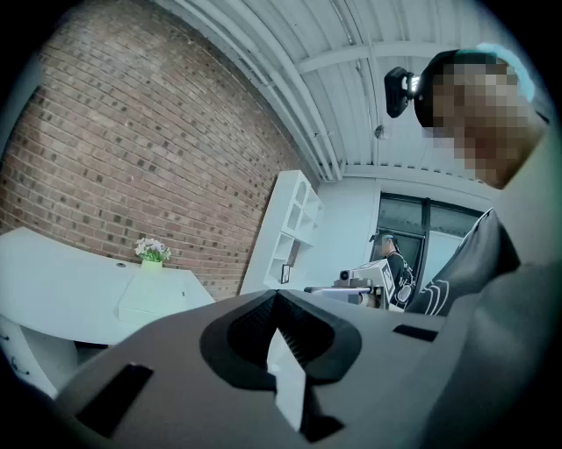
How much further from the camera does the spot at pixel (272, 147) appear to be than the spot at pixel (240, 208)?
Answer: About 0.6 ft further away.
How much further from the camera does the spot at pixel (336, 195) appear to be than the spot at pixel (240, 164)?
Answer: About 3.8 ft further away.
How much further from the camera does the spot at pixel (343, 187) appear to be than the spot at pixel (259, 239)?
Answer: About 3.1 ft further away.
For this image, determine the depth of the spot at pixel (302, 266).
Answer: About 6.8 ft.
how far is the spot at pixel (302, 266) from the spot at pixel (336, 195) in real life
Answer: Around 4.6 ft, point to point.
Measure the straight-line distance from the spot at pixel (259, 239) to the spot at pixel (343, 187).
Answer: The distance is about 6.2 ft.
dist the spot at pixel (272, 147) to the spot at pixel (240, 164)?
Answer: Somewhere around 1.7 ft.
